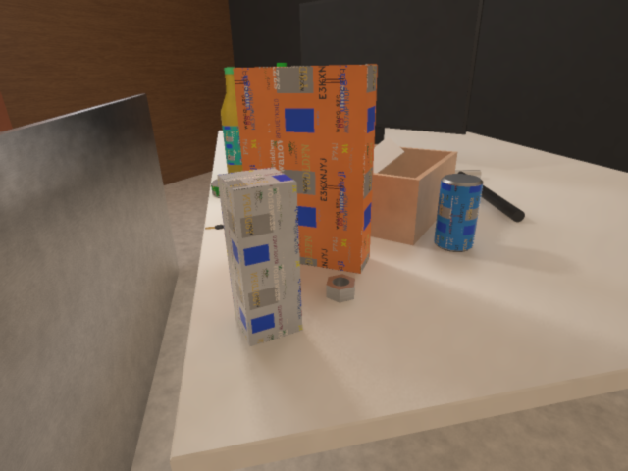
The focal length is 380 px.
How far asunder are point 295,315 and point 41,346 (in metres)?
0.60

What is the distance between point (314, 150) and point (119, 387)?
100.8cm

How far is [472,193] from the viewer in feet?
1.99

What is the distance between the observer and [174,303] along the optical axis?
1992 mm

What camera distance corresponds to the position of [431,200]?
724 millimetres

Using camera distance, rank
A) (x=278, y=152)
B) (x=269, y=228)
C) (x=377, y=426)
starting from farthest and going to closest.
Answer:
(x=278, y=152), (x=269, y=228), (x=377, y=426)

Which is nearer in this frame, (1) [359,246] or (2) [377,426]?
(2) [377,426]

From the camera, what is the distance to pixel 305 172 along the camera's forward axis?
55.9 centimetres

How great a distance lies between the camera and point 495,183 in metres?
1.03

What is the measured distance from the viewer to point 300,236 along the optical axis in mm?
605

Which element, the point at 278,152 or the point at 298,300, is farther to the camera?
the point at 278,152

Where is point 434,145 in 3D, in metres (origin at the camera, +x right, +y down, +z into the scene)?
(0.481, -0.359, 1.527)

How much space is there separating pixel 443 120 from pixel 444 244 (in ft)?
1.89

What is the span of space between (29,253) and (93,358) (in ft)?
1.21

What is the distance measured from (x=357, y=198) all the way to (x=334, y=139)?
0.09m

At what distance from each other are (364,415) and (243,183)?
251 mm

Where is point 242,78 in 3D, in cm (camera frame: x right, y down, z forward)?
(-10.0, -22.2, 53.8)

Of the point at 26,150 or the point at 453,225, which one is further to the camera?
the point at 26,150

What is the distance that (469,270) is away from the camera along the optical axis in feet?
1.95

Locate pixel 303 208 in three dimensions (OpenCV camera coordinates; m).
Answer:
(-0.016, -0.041, 0.583)

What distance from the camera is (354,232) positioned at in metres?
0.57

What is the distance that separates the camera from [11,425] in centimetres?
63.3

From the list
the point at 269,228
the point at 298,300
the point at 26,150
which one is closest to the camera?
the point at 269,228
